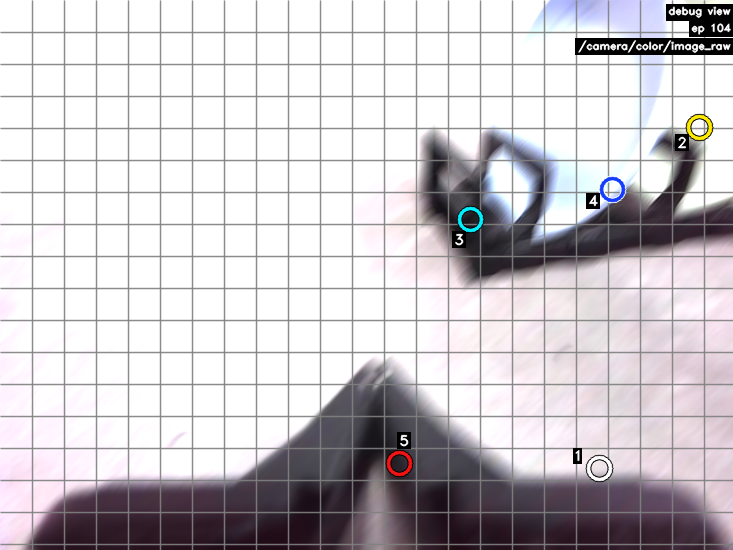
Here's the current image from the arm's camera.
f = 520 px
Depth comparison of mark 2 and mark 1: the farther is mark 2.
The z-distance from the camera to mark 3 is 36.1 centimetres.
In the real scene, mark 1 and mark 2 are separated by 31.4 centimetres, point to point.
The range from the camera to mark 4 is 33.2 centimetres.
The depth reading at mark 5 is 9.0 centimetres.
